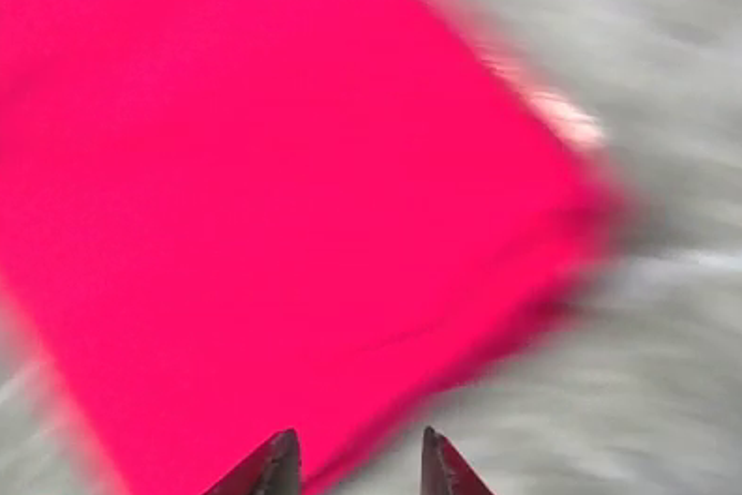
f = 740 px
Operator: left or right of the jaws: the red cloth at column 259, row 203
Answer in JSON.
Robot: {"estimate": "left"}
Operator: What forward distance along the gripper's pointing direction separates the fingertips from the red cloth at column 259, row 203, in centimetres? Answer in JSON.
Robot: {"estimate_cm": 12.3}
